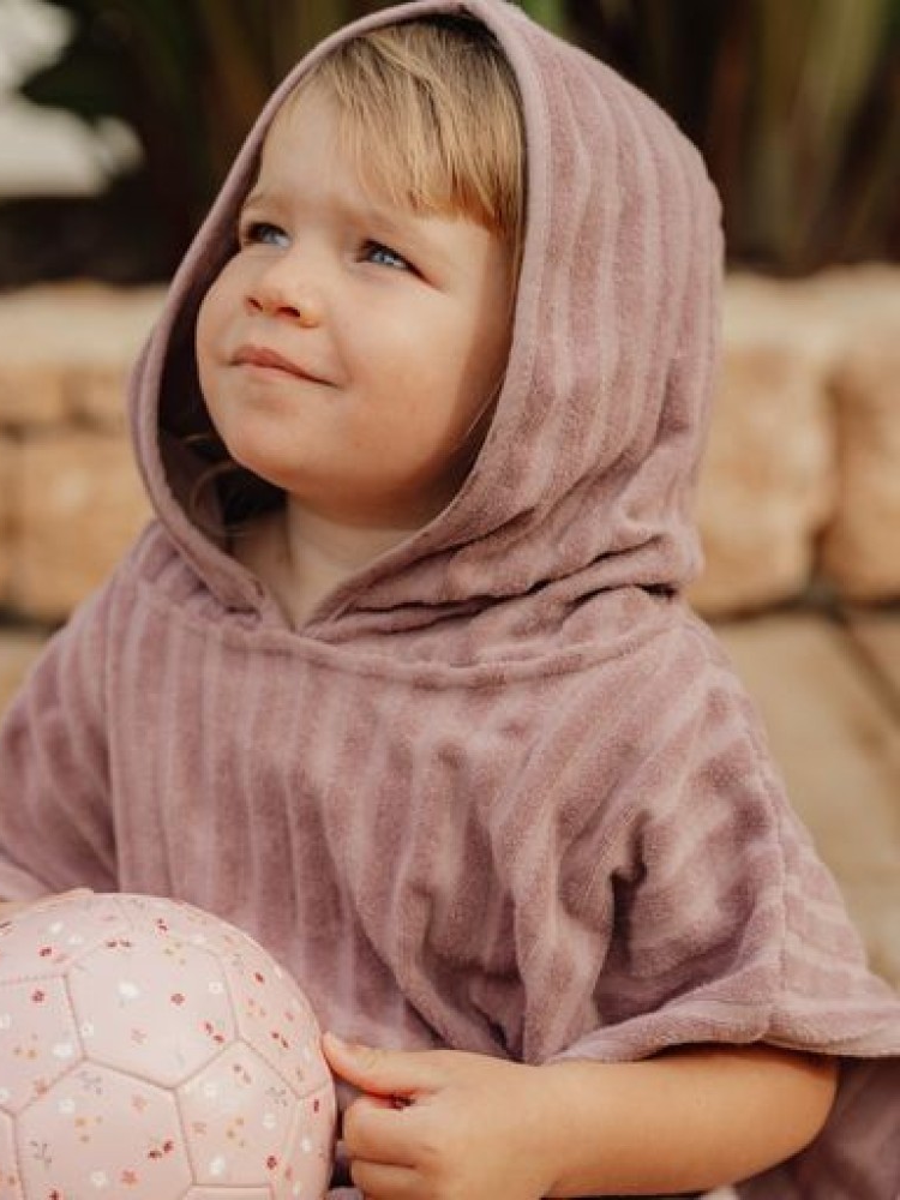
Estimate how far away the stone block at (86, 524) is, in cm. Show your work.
Edge pixels: (64, 432), (64, 617)
Physical span: about 28.8 cm
Apparent span = 617 - 432 = 185 px
Focal length: about 2100 px
Distance = focal length * physical span / apparent span = 2100 * 28.8 / 185 = 326.9 cm
